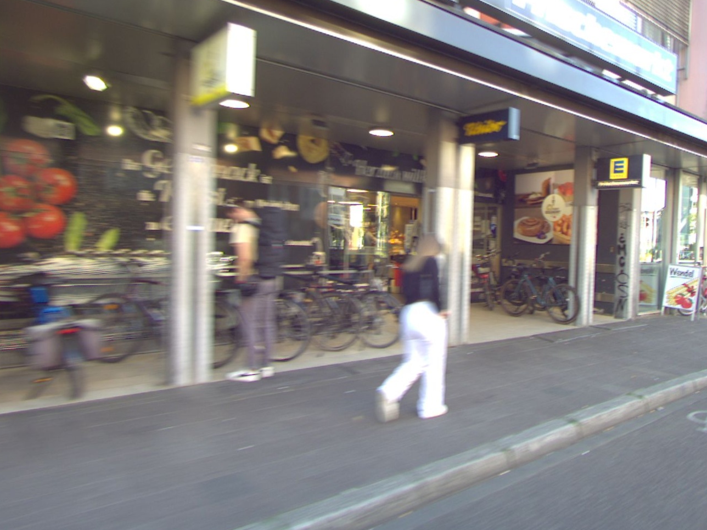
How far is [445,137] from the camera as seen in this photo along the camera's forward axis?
6842 millimetres

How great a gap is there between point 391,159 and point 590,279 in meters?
4.13

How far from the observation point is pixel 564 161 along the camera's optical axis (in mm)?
11126

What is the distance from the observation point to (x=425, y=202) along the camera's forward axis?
23.0 ft

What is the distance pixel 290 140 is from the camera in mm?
8937

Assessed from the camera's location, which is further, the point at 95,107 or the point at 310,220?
the point at 310,220

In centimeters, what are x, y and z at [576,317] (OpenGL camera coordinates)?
(384, -88, -921)

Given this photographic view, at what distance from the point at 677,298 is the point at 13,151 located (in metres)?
11.6

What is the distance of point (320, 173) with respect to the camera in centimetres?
923

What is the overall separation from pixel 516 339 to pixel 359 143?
437 centimetres

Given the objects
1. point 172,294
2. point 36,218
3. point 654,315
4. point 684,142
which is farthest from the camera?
point 654,315

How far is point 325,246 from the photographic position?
10.6 meters

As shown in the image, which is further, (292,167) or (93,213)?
(292,167)

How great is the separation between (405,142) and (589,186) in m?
3.27

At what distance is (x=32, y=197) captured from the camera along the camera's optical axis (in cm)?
687

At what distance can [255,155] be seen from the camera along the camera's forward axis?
338 inches

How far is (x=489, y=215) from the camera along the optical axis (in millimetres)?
12937

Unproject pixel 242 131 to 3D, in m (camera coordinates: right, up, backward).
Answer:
(-1.69, 1.97, -8.42)

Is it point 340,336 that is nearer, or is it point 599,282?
point 340,336

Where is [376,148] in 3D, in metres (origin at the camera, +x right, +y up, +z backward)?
(0.43, 2.07, -10.02)

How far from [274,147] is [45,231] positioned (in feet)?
11.3

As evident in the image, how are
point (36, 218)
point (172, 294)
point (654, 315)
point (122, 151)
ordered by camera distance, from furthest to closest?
point (654, 315) > point (122, 151) > point (36, 218) > point (172, 294)

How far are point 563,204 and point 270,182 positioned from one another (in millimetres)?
6233
